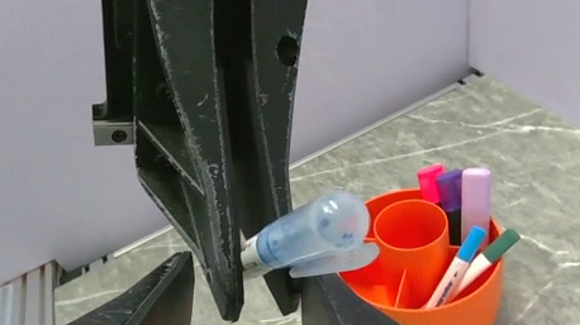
How far to go forward till I'm level with the white marker @ <447, 287>?
Answer: Looks like 5.3 inches.
From the jaws, how far left or right is the white marker @ <447, 287>?
Answer: About 6.4 inches to the right, I think.
